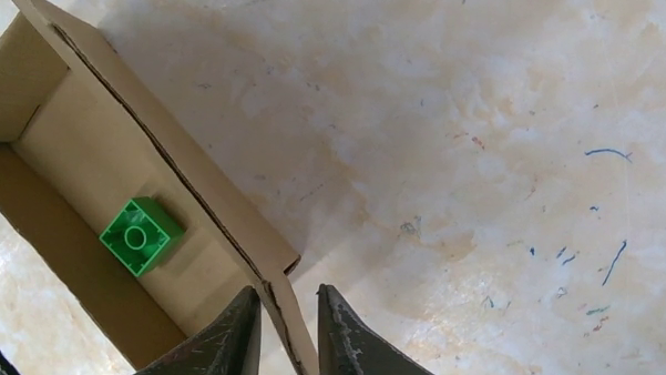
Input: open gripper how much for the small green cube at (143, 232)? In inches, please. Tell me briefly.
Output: About 1.5 inches, judging by the image.
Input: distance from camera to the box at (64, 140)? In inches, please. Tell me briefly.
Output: Close to 11.5 inches.
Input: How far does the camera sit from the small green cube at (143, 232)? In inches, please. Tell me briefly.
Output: Around 10.5 inches.
